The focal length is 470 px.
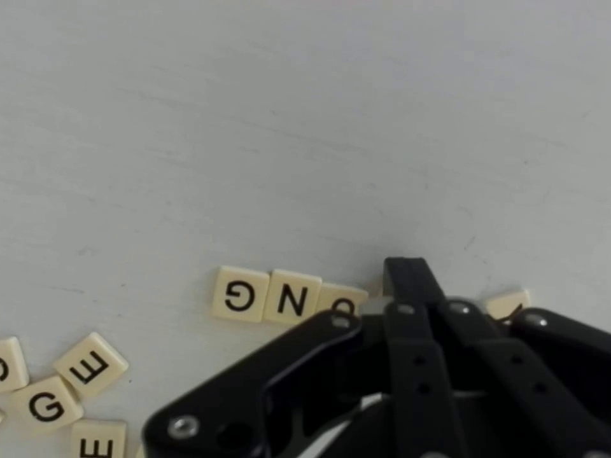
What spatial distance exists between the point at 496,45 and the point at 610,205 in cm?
7.7

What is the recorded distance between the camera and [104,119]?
158 mm

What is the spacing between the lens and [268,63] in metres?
0.16

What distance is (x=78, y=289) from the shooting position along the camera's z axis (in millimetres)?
168

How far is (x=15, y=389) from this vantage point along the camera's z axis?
0.17m

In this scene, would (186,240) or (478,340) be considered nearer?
(478,340)

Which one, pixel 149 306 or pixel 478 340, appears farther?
pixel 149 306

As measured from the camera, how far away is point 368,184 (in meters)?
0.17

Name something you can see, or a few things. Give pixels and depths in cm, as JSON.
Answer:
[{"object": "dozen tiles", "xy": [240, 294], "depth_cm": 17.1}]

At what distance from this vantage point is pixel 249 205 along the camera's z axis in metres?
0.17

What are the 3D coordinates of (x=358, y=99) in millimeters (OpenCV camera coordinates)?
(18, -45, 162)

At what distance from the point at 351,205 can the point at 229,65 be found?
0.06 meters

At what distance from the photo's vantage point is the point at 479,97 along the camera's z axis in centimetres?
16.5

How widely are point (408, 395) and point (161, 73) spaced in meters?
0.13

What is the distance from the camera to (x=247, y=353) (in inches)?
7.00

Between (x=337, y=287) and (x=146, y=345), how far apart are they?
0.07 meters

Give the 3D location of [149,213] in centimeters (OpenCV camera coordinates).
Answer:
(-5.4, -0.5, 16.5)

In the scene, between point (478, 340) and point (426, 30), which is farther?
point (426, 30)
